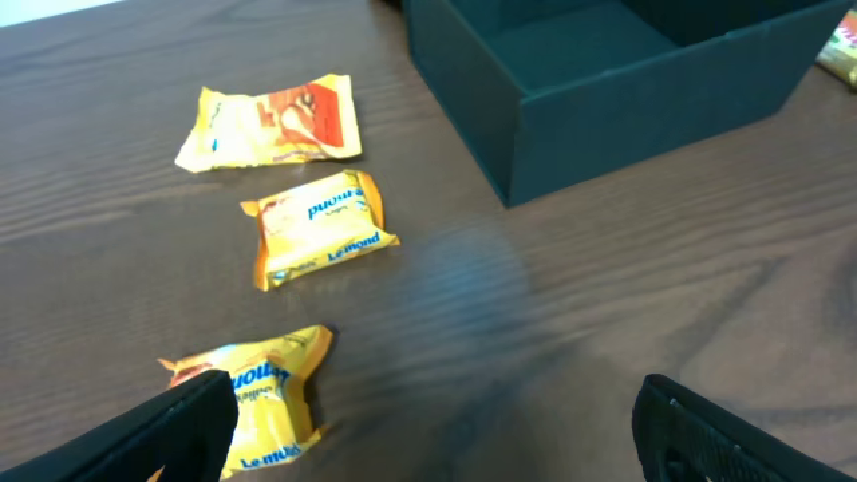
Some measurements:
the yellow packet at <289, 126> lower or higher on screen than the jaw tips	Higher
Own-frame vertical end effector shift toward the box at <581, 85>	Up
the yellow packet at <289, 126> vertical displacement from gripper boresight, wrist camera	Up 1.6 centimetres
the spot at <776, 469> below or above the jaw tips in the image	Below
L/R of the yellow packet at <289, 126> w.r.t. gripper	Left
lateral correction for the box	Right
